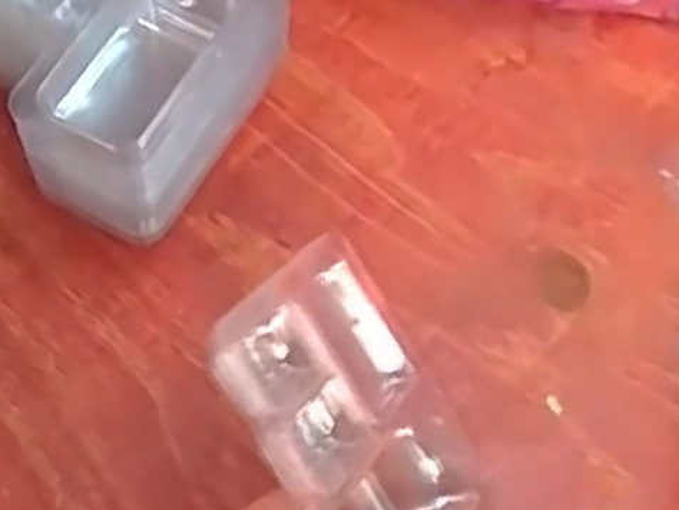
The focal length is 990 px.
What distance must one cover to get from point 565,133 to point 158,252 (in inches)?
7.94

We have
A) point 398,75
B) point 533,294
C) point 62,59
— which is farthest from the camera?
point 398,75

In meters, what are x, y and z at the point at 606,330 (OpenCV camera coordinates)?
(0.112, 0.032, 0.444)

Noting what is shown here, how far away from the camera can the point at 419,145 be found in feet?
1.56

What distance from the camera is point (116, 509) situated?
1.276 feet

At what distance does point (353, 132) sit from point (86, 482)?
203 mm

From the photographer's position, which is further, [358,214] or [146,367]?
[358,214]

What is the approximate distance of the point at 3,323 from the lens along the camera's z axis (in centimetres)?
41.3

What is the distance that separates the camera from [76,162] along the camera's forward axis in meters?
0.39

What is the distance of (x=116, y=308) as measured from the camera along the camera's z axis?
424 mm

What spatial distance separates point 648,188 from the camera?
47.4 centimetres

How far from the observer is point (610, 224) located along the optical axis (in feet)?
1.53

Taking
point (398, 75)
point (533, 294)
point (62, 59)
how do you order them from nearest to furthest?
1. point (62, 59)
2. point (533, 294)
3. point (398, 75)

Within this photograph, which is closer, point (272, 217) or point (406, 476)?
point (406, 476)

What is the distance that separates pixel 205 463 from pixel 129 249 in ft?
0.33

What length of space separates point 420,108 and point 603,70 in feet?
0.31

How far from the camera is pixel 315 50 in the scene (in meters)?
0.49

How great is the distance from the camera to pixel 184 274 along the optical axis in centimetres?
43.5

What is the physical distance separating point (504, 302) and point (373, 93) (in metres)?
0.12

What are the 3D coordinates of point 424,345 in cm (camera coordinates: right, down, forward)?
(3.5, 3.8, 42.8)

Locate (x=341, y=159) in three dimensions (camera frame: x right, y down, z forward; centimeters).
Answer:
(0.0, -4.5, 47.0)

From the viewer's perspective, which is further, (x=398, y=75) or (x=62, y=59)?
(x=398, y=75)

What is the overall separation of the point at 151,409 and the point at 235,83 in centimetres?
14.1
